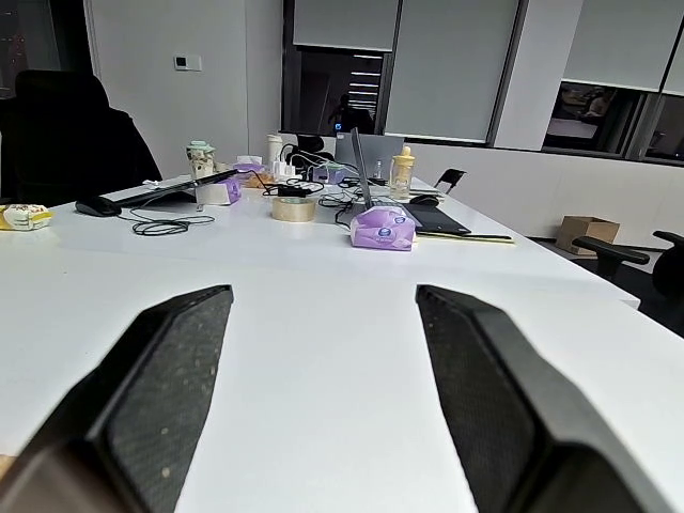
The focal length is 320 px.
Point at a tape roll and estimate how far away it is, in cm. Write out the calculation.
Location: (289, 208)
Endpoints: (273, 210), (314, 210)
Apparent size = 314 - 273 = 41 px
Real size ≈ 10.4 cm
Depth = focal length × real size / apparent size = 320 × 10.4 / 41 = 81.2 cm
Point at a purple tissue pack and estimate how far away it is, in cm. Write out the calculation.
Location: (383, 227)
Endpoints: (351, 228), (415, 228)
Apparent size = 415 - 351 = 64 px
Real size ≈ 12.5 cm
Depth = focal length × real size / apparent size = 320 × 12.5 / 64 = 62.5 cm
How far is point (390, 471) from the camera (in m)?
0.211
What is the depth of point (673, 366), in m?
0.346
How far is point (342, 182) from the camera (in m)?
1.423
